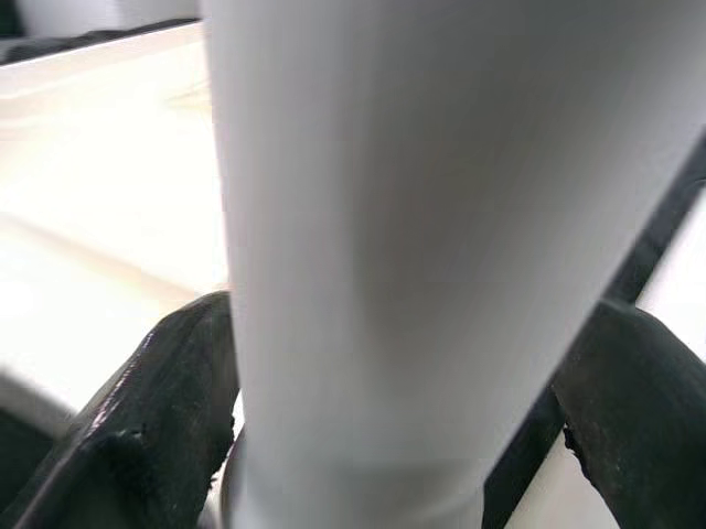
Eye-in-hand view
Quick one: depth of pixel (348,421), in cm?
5.8 cm
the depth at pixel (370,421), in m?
0.058 m
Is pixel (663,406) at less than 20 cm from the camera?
yep
